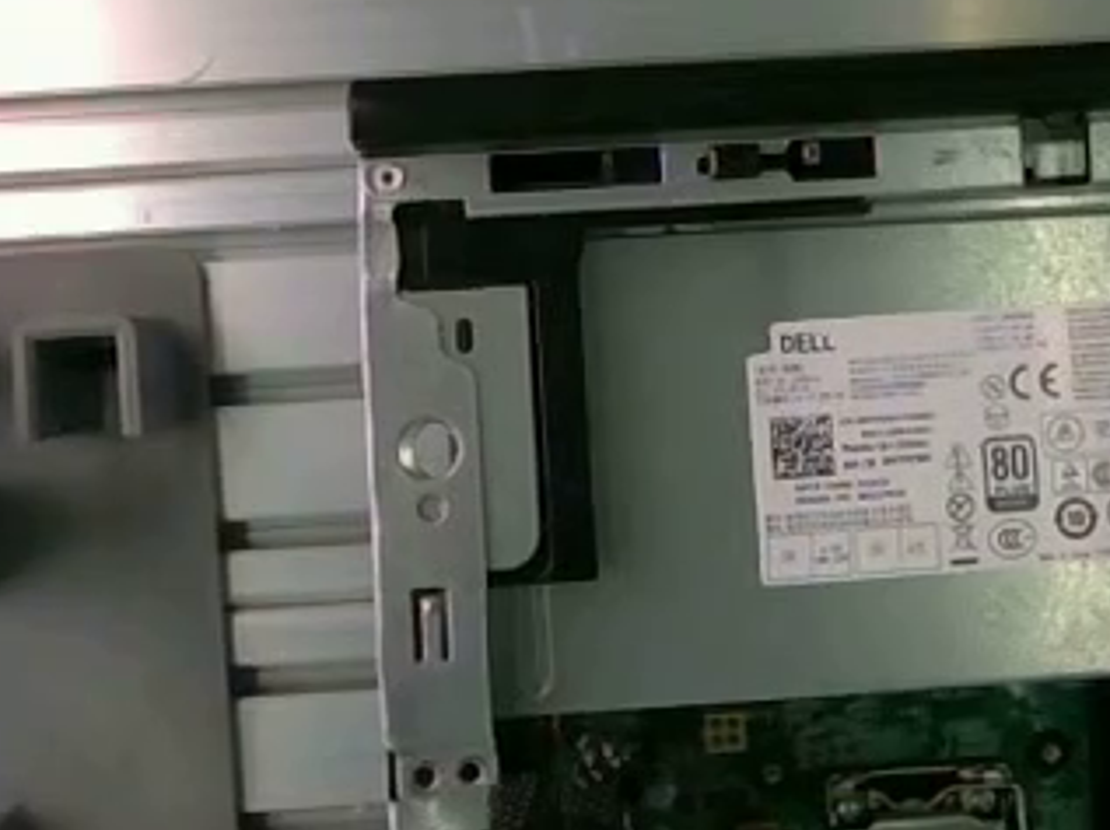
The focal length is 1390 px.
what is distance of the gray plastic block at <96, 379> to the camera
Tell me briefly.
Depth: 0.360 m.
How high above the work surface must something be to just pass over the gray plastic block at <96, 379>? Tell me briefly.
It reaches 0.045 m.
